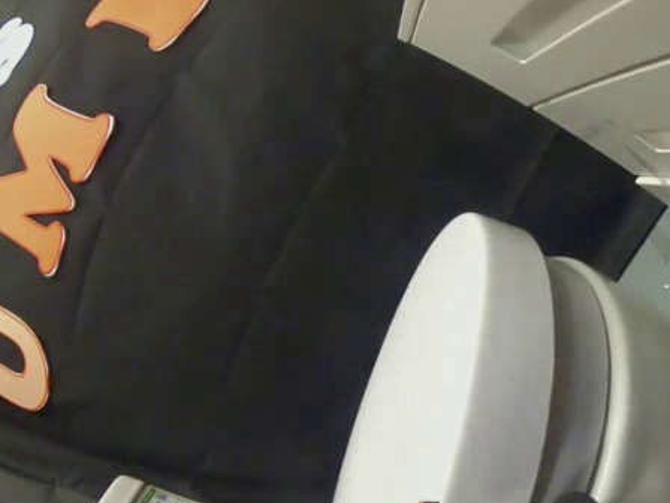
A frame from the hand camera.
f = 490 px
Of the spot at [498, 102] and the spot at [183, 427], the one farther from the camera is the spot at [183, 427].
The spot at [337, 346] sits 114.7 centimetres from the camera.
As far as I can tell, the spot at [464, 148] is 102.0 centimetres from the camera.
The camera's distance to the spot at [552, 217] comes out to 105.8 centimetres.
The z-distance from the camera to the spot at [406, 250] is 108.7 centimetres.
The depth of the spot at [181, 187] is 103.1 centimetres.
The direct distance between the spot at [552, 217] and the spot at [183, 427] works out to 110.9 centimetres.
